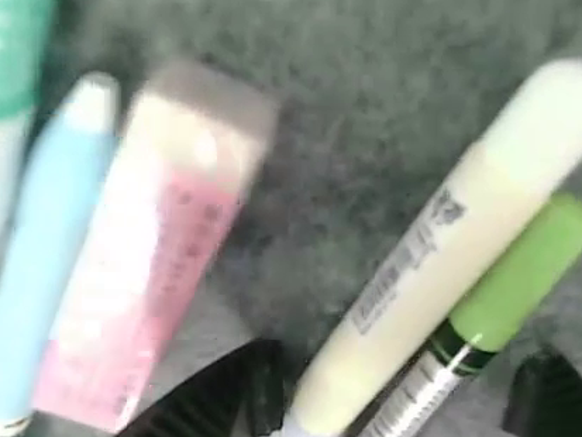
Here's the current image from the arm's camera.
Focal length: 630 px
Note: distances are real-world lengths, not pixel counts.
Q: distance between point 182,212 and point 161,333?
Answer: Close to 0.024 metres.
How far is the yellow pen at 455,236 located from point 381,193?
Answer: It comes to 0.013 metres.
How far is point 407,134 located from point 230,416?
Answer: ~0.053 metres
